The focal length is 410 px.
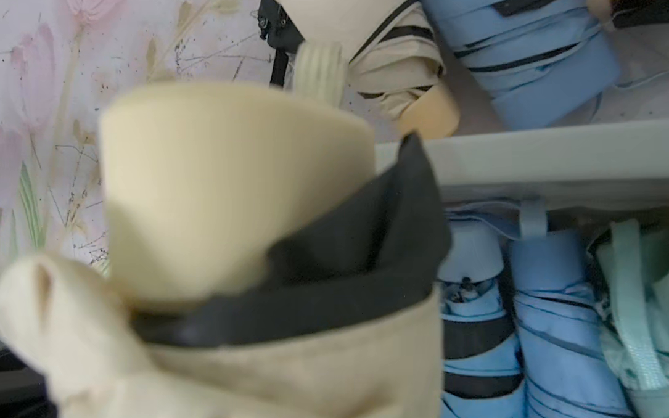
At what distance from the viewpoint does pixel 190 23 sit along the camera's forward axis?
13.01 inches

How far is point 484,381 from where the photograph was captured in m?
0.18

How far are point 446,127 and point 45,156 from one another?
1.335 feet

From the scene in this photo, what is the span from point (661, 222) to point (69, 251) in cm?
45.1

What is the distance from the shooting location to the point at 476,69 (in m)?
0.22

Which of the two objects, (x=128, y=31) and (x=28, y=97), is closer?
(x=128, y=31)

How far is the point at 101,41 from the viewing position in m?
0.37

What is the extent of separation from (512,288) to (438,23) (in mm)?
123

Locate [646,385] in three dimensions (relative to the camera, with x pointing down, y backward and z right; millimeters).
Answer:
(62, -166, 115)

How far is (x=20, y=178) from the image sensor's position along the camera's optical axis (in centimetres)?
42.4

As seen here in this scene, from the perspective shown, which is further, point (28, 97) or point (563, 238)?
point (28, 97)

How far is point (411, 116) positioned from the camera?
21.0 cm

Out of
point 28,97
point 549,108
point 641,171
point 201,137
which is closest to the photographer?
point 201,137

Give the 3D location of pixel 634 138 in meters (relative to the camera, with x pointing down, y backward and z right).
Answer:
(-0.014, -0.101, 0.066)

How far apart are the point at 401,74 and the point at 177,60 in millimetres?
216

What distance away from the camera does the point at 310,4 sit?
0.651 ft

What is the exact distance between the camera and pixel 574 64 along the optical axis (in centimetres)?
20.4

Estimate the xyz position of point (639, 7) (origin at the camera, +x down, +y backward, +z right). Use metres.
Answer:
(-0.077, -0.190, 0.124)

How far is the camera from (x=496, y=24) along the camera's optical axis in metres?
0.20

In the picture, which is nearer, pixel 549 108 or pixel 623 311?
pixel 623 311

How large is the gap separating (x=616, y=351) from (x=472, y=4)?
5.89 inches

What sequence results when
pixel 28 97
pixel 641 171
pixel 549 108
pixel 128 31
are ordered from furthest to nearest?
pixel 28 97 > pixel 128 31 > pixel 549 108 > pixel 641 171

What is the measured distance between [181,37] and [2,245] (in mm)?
327
